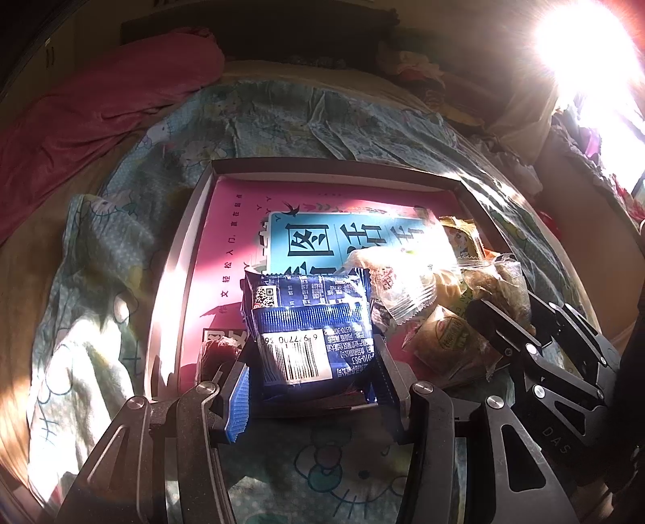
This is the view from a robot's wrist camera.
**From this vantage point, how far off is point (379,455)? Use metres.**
0.119 metres.

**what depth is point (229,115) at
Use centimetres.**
37.5 centimetres.

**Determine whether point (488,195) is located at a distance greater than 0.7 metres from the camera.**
Nope.

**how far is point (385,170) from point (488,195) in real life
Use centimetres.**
23.8 centimetres.

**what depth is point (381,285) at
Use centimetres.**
14.4 centimetres.

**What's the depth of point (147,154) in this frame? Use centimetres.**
28.1 centimetres.

